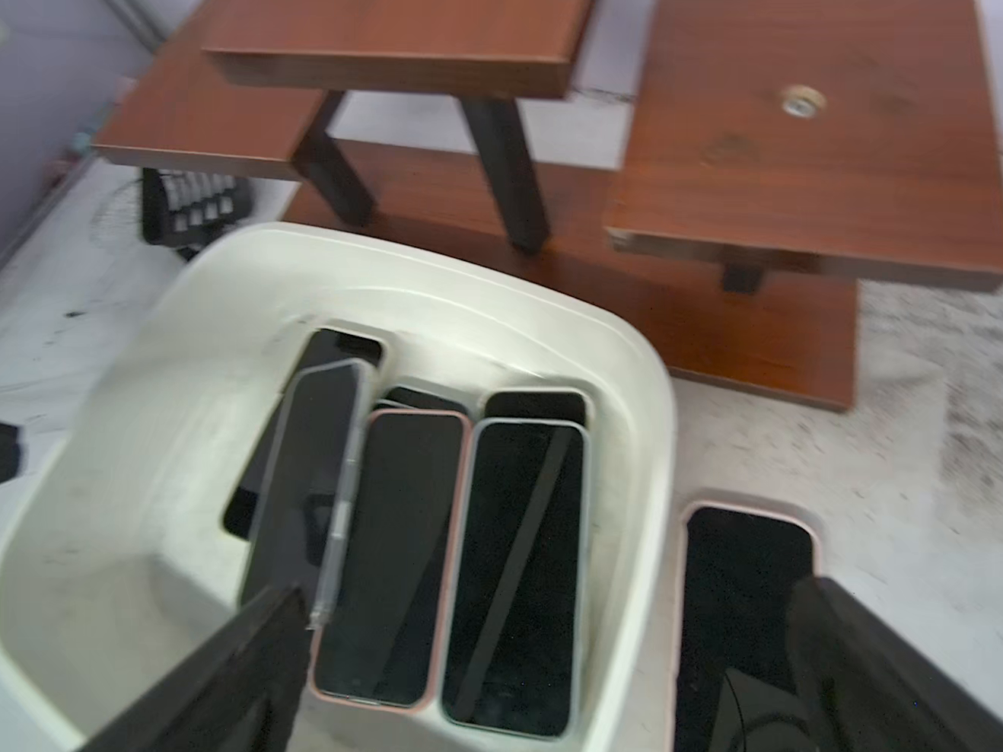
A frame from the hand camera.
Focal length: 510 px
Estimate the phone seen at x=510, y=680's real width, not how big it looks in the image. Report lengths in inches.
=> 2.9 inches
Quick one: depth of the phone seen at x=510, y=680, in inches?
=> 10.7 inches
